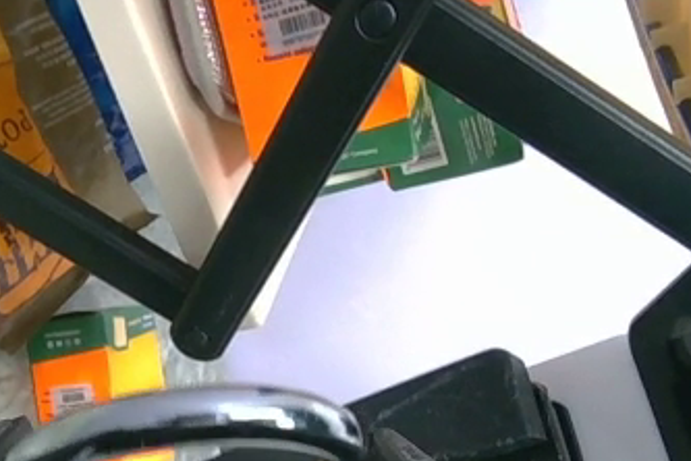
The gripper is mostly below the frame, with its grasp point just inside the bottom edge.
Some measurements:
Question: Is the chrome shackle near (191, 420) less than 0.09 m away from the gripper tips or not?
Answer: yep

